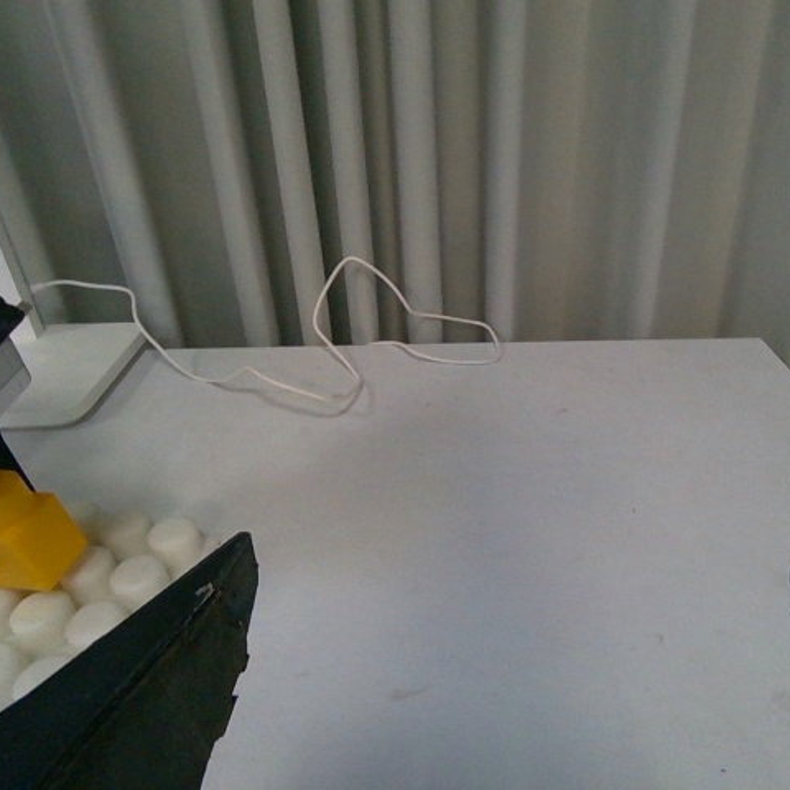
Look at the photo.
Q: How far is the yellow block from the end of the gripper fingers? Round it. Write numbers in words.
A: twenty-nine centimetres
